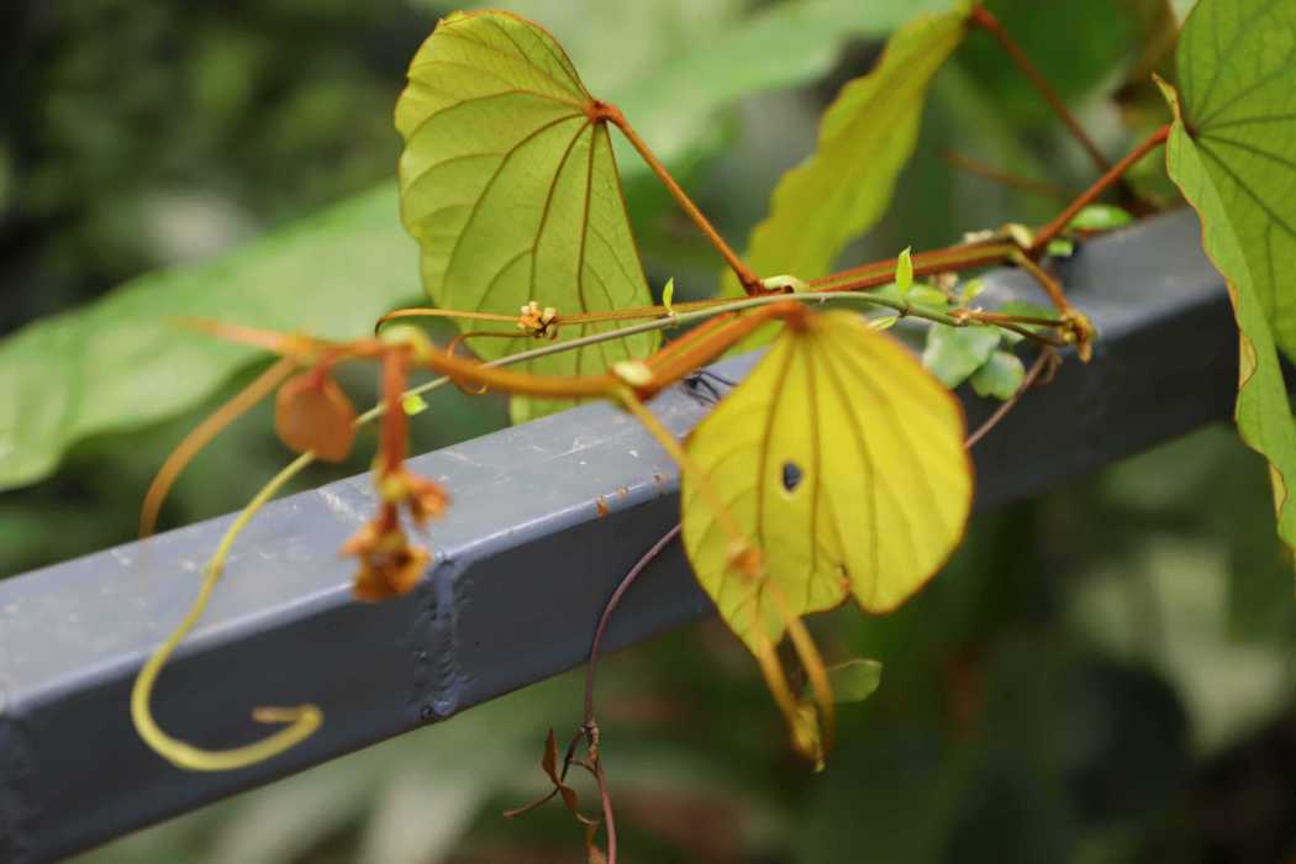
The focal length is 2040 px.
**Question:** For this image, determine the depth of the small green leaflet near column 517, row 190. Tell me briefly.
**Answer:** Around 49.1 centimeters.

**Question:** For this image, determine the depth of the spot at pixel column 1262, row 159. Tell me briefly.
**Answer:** Around 48.8 centimeters.

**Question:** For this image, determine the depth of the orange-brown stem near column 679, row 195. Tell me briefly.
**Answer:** Around 47.5 centimeters.

